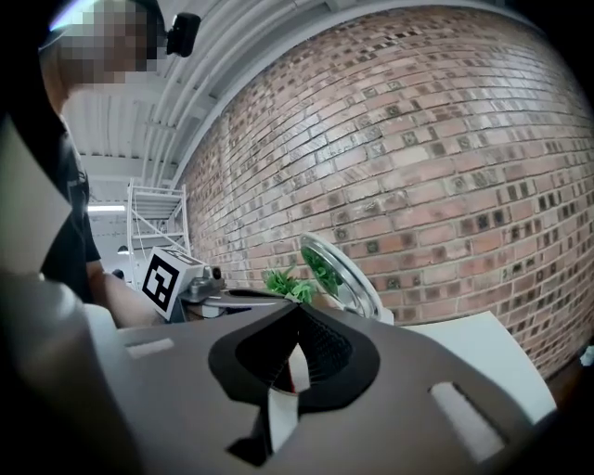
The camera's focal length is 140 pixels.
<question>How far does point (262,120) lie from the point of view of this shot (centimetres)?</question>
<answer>64.4</answer>
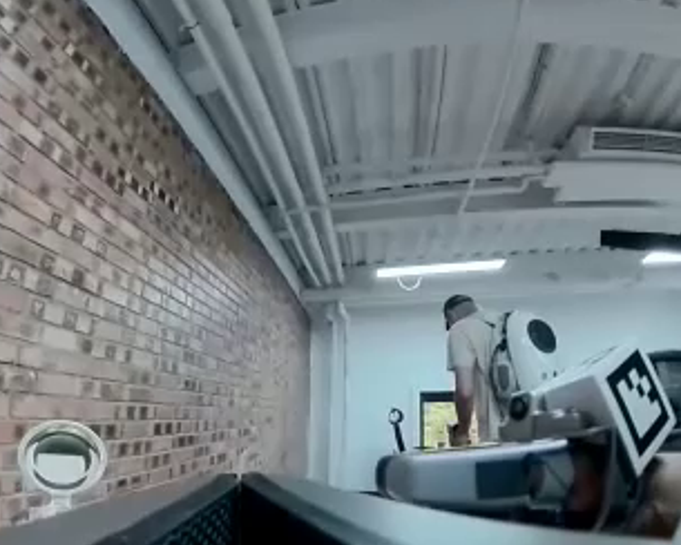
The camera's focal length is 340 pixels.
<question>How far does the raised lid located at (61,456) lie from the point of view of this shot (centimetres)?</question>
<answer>33.0</answer>
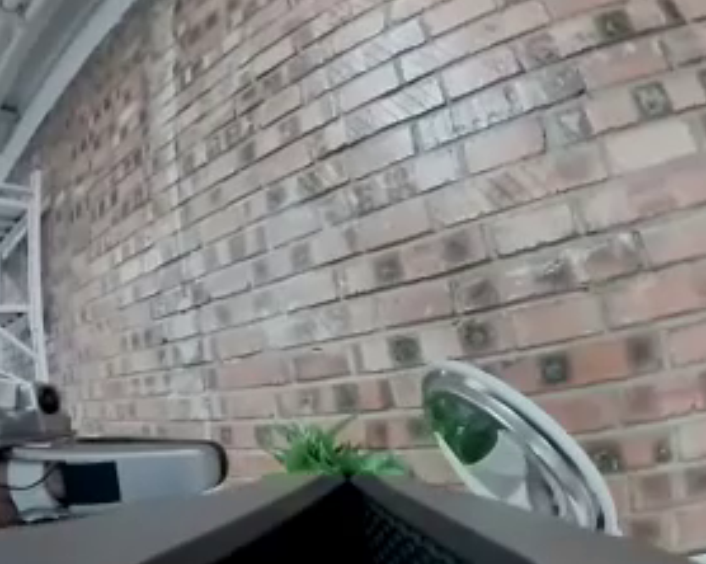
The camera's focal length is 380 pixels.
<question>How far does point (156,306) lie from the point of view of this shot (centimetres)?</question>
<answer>87.5</answer>
